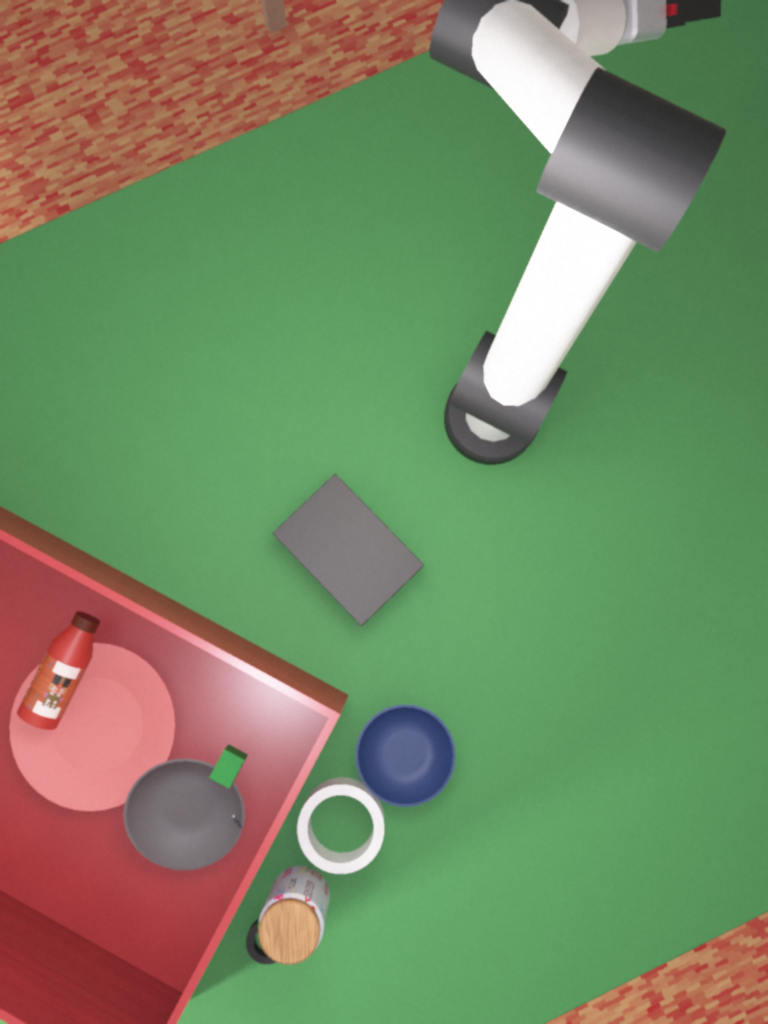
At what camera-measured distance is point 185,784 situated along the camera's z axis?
1113 mm

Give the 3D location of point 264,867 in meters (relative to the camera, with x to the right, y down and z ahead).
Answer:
(-0.141, 0.420, 1.125)

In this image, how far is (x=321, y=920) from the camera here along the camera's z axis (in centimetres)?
100.7

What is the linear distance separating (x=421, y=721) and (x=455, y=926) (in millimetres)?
241

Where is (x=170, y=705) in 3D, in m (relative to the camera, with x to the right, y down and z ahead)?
(-0.252, 0.228, 1.122)

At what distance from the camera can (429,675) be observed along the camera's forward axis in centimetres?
114.8

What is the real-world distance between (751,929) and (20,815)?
4.761 feet

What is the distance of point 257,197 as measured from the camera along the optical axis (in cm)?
121.1

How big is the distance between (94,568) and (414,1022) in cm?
64.1

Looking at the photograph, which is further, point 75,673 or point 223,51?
point 223,51

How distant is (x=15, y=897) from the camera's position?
1119 mm

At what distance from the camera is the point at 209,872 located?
1.122 metres

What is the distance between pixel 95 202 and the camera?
1.211 meters

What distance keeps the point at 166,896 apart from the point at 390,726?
0.329 m

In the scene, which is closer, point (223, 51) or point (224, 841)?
point (224, 841)

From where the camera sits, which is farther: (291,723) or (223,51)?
(223,51)

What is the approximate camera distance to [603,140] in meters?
0.619
